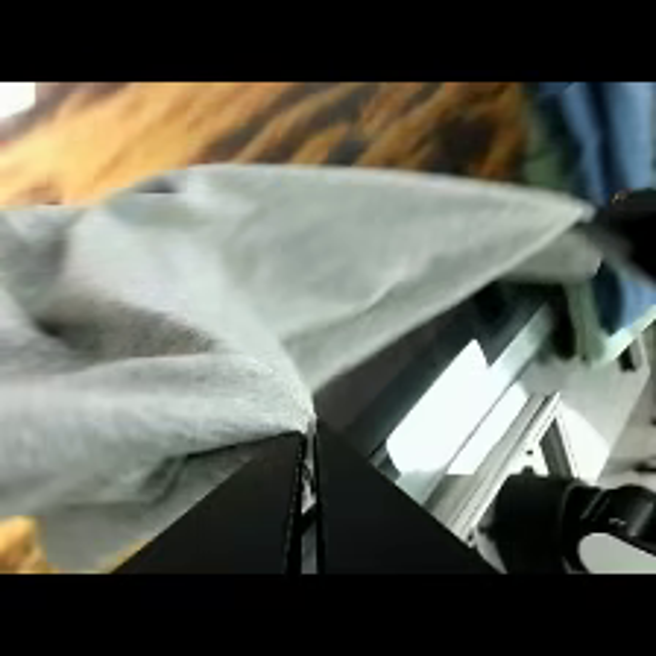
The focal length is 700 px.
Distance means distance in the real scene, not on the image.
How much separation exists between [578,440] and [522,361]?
0.176 meters

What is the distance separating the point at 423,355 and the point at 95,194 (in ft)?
1.218

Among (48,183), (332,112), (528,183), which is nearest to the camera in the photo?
(48,183)

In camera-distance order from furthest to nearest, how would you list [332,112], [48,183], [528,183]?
[528,183] > [332,112] > [48,183]

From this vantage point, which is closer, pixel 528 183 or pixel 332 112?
pixel 332 112

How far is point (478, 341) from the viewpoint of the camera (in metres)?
0.764

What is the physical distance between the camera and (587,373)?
3.171 feet

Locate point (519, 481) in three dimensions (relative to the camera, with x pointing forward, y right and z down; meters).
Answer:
(0.741, 0.225, 0.150)

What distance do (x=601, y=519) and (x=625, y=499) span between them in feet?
0.119

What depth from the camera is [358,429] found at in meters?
0.627

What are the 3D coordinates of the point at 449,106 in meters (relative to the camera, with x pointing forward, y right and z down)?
(0.717, 0.146, -0.237)

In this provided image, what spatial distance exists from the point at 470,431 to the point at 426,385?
0.086 metres

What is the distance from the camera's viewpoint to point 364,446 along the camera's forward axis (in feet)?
2.046

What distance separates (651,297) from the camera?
81.5cm

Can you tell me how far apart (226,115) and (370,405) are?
281mm

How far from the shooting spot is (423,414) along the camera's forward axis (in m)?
0.689

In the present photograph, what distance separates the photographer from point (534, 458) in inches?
31.64

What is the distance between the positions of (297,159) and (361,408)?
22.2 cm

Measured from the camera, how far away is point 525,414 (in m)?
0.831

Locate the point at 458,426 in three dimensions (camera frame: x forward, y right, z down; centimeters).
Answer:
(72.9, 15.8, 9.0)

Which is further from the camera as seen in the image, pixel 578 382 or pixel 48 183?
pixel 578 382

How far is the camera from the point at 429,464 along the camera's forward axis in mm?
688
